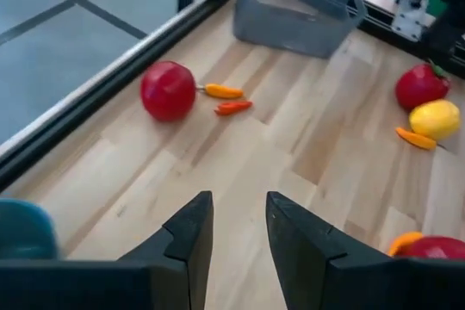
In standard pixel coordinates, does the lemon at (434, 119) have a larger x-coordinate than the red fruit at (168, 85)?
[A] yes
[B] no
A
Approaching the lemon at (434, 119) to sweep it apart from the orange pepper at (229, 108): come at it from the right or left, in camera terms?
[A] right
[B] left
B
